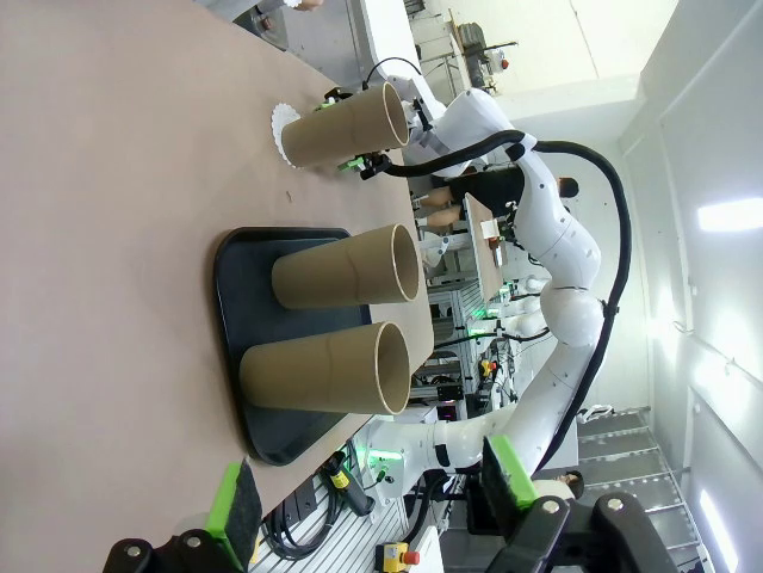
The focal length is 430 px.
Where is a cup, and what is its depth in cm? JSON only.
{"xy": [353, 369], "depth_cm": 36.2}
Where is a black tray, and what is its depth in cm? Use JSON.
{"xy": [253, 319], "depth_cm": 45.8}
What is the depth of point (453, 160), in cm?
69.3
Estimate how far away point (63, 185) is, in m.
0.254
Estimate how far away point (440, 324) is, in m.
3.219
